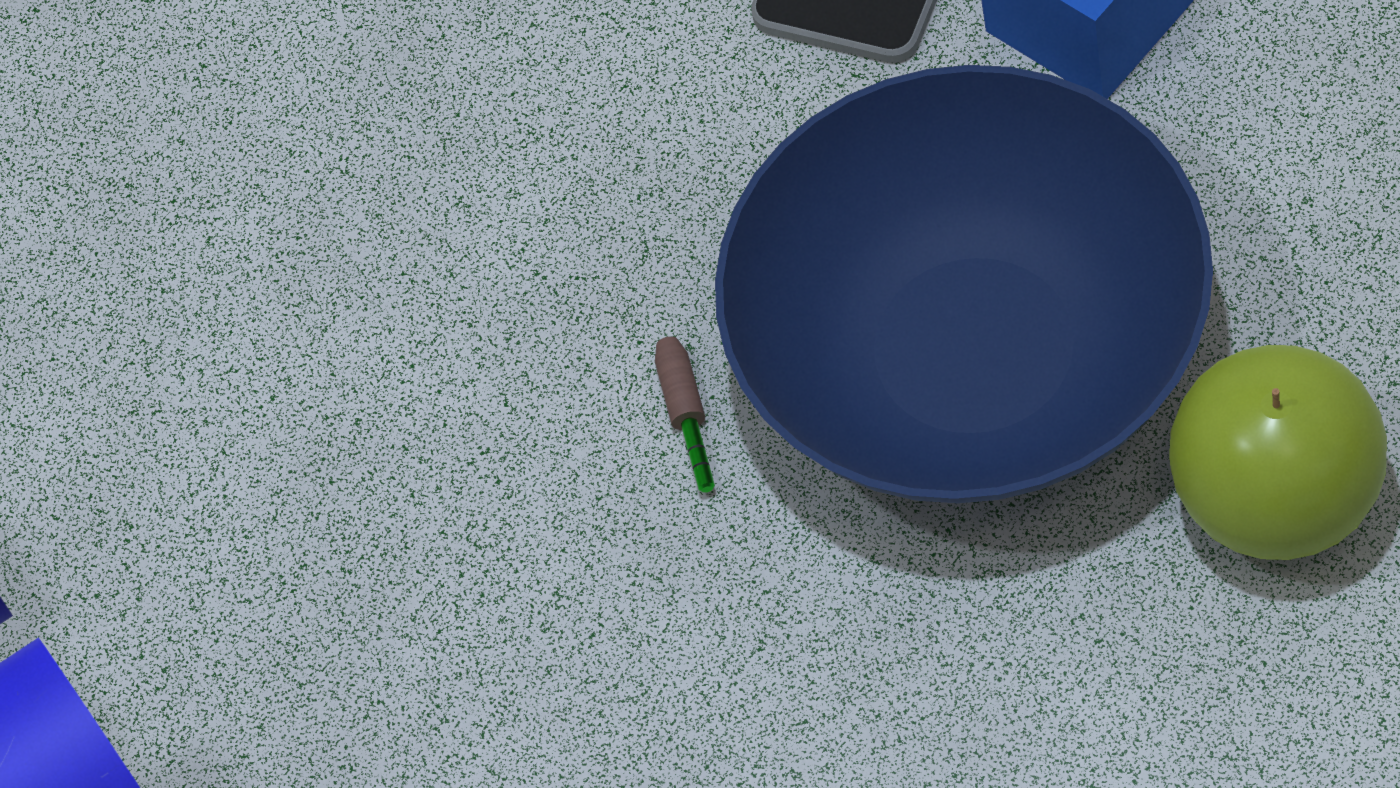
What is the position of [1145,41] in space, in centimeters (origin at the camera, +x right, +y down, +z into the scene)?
(17.0, -13.5, 159.4)

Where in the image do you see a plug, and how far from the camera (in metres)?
[684, 404], 1.543 metres

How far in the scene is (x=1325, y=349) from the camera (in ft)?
5.024

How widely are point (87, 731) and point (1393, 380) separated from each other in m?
0.594

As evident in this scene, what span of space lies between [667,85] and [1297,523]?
32.9 centimetres

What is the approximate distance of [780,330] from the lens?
1.540 meters

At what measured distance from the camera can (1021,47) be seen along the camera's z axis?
5.271 ft

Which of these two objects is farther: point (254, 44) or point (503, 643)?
point (254, 44)

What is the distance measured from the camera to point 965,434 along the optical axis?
153.1 cm

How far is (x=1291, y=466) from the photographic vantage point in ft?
4.718

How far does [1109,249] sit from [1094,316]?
0.026 meters

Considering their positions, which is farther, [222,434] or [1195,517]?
[222,434]

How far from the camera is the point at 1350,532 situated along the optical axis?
1.470 meters

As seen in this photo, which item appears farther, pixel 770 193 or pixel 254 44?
pixel 254 44

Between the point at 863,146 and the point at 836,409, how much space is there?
0.334 feet

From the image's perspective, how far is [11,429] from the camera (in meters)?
1.594

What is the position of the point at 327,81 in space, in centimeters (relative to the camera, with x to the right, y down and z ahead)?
(-14.7, -12.4, 165.0)

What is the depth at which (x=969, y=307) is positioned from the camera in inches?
61.26
